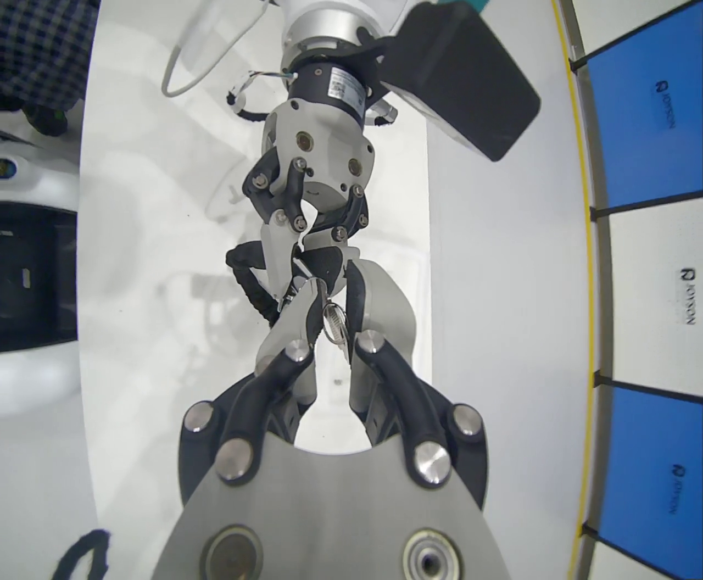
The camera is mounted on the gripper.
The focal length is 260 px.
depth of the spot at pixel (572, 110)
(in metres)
approx. 2.018m
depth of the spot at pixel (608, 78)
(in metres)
approx. 1.863m
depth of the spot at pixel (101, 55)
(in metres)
approx. 0.332m
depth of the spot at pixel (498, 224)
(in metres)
approx. 1.570m
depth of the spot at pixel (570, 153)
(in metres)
approx. 1.981m
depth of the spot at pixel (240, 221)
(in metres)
approx. 0.413m
